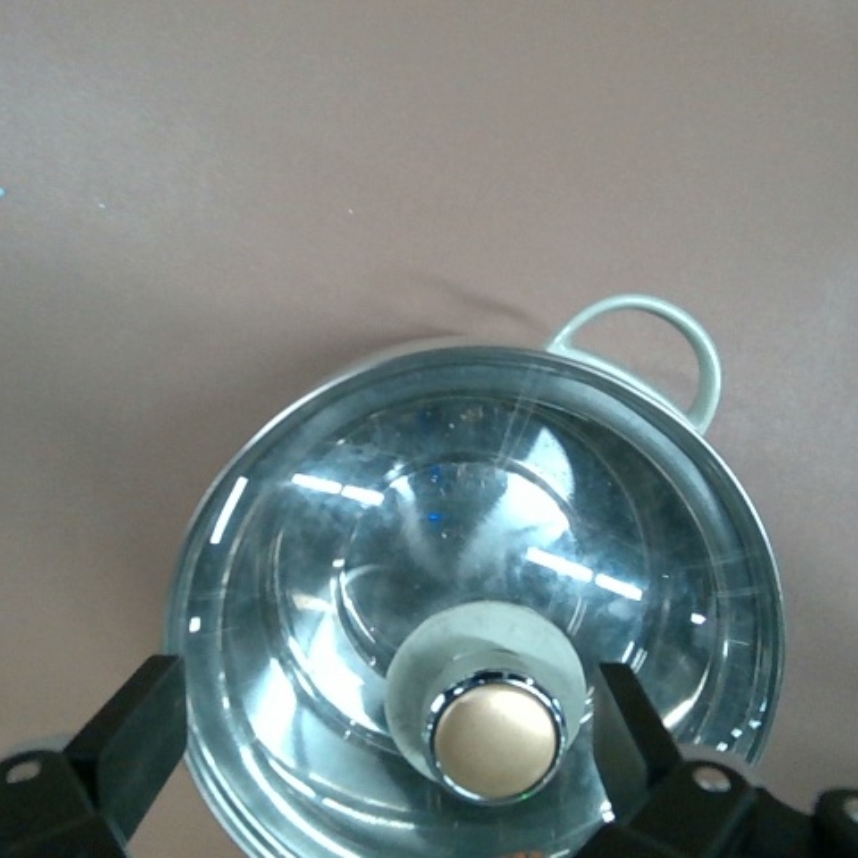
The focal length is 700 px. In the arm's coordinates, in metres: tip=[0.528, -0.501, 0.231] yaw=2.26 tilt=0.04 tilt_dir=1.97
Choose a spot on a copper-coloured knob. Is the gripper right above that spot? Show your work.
Copper-coloured knob: pixel (497, 739)
Going straight down, the gripper lands at: (402, 505)
Gap right in the image ≈ 0.030 m
Gap up in the image ≈ -0.034 m
Image right, in the arm's axes = (cos(yaw), sin(yaw)) = (cos(2.26), sin(2.26)) = (-0.636, 0.772)
Image up, in the arm's axes = (-sin(yaw), cos(yaw)) = (-0.772, -0.636)
Move = gap right × image right + gap up × image up = 0.030 × (-0.636, 0.772) + (-0.034) × (-0.772, -0.636) = (0.007, 0.045) m
New position = tip + move = (0.528, -0.501) + (0.007, 0.045) = (0.535, -0.456) m
Length of the move = √(0.007² + 0.045²) = 0.046 m
Lined up (within 0.02 m)? 0.046 ≥ 0.02, so no
